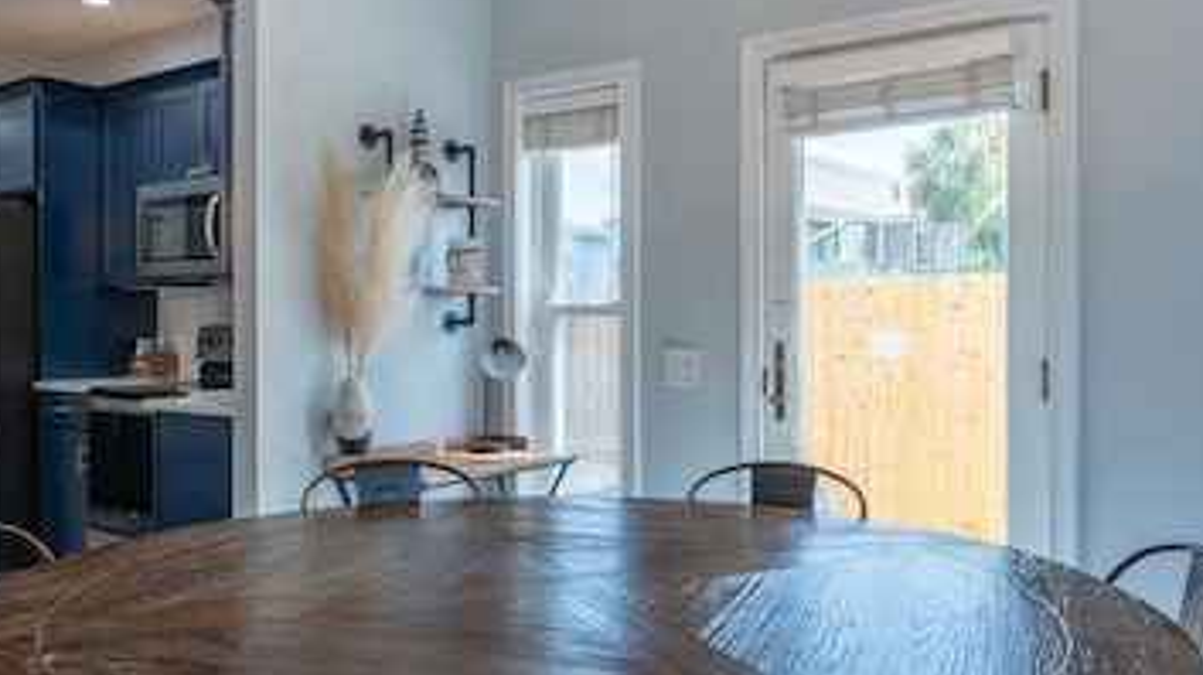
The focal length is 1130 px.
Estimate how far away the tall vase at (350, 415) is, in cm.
374.6
